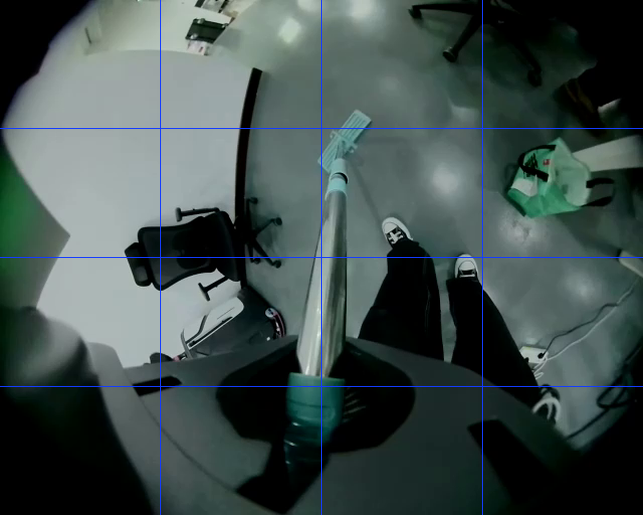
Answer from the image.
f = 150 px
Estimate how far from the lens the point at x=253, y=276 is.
1.760 m.
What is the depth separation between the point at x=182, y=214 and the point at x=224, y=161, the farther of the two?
0.295 m.
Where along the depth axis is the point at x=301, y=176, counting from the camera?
0.915 m.
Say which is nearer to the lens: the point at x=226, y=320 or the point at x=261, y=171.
The point at x=261, y=171.
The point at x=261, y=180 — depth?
1.155 m.
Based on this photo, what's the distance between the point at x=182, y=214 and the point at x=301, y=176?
0.832 m.
